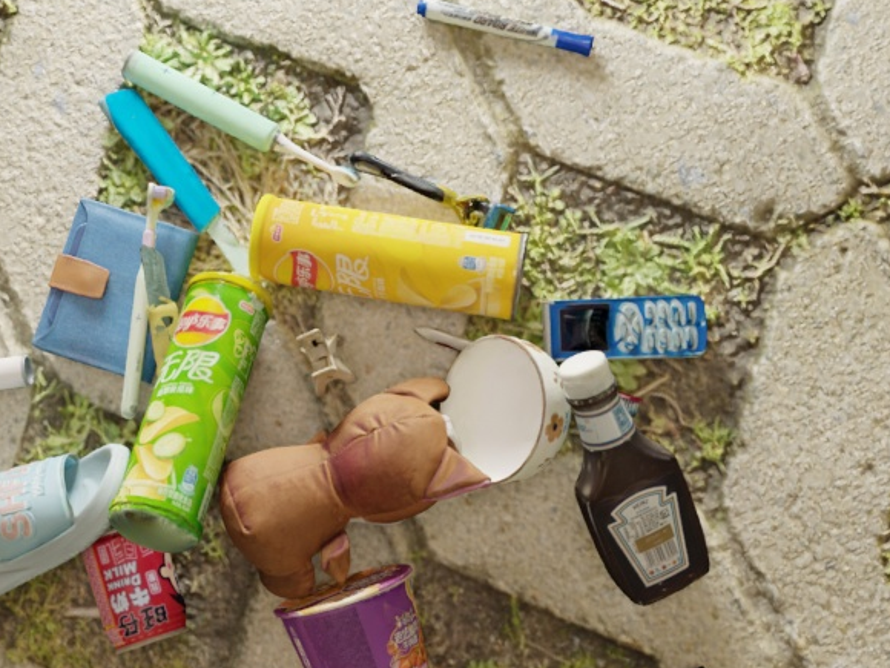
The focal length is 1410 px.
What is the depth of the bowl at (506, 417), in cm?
107.6
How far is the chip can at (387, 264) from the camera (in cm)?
110.9
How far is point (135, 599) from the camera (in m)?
1.079
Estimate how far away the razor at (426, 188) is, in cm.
113.5
